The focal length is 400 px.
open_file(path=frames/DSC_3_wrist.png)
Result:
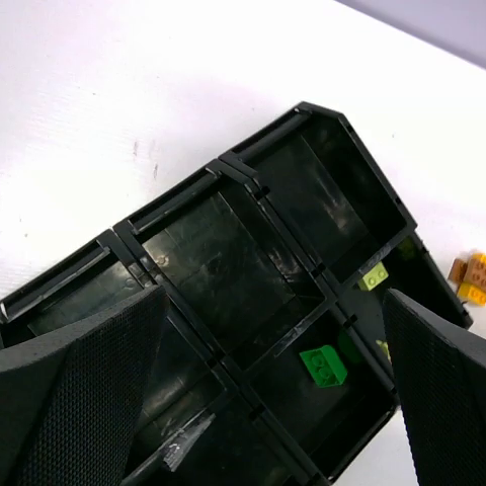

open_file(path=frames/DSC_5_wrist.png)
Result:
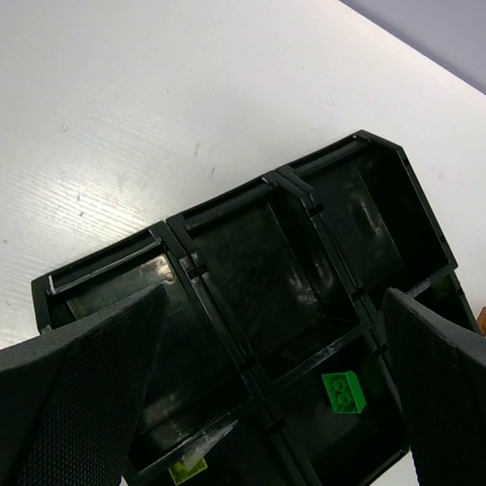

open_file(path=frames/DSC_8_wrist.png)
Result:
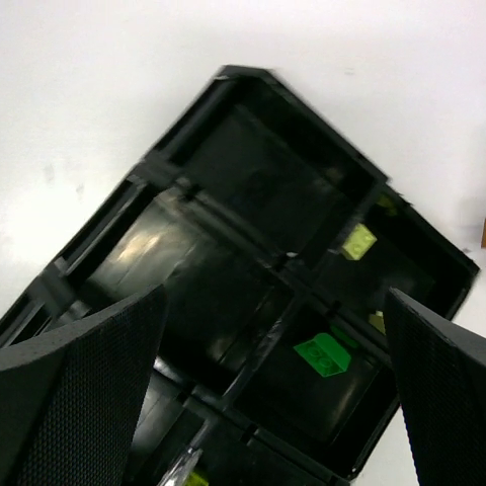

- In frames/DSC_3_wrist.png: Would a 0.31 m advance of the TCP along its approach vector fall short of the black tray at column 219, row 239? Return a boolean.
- False
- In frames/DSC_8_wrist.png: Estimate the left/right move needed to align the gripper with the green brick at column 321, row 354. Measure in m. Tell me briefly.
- 0.037 m right, more or less.
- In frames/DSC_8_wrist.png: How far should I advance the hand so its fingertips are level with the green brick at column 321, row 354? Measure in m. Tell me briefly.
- Roughly 0.086 m.
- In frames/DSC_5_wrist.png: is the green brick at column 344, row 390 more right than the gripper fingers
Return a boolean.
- True
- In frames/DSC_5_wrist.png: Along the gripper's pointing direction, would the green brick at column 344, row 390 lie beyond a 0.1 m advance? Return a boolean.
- False
